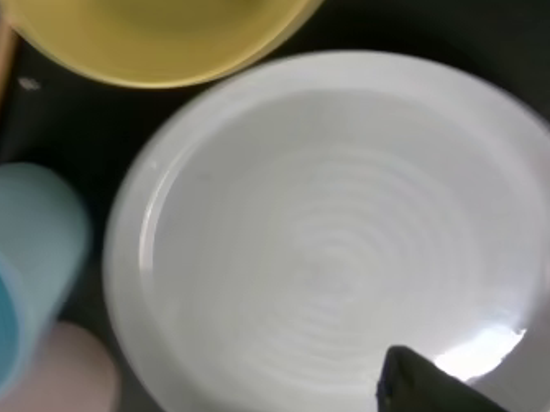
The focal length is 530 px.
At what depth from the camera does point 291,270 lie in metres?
0.235

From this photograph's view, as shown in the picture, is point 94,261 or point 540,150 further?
point 94,261

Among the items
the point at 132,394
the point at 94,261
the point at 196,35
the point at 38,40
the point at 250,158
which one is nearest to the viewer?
the point at 38,40

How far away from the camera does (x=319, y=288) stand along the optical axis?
9.33 inches

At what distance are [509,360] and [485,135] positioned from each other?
0.095 m

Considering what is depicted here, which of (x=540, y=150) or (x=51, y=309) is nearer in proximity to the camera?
(x=51, y=309)

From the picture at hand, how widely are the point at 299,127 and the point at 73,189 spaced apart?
0.103 m

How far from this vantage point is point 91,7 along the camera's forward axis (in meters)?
0.186

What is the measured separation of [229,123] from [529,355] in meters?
0.150

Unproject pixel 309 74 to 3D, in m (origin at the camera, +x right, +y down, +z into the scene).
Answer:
(0.012, -0.048, 0.197)

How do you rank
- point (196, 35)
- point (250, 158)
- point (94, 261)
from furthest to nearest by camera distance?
point (94, 261)
point (250, 158)
point (196, 35)

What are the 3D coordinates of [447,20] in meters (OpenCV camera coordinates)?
(0.061, -0.067, 0.202)

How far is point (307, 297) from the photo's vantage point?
0.783 ft

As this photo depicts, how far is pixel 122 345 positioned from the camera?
23.0cm

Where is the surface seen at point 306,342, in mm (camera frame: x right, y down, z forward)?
(12, 60, 246)

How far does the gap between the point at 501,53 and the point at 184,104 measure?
0.388 feet

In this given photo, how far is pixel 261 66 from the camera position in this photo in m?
0.188

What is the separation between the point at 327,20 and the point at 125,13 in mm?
76

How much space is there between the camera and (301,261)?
0.234m

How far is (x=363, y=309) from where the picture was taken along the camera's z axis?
24.0cm

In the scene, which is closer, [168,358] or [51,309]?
[51,309]

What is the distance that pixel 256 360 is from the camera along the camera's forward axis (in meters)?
0.250

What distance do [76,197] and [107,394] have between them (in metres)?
0.093
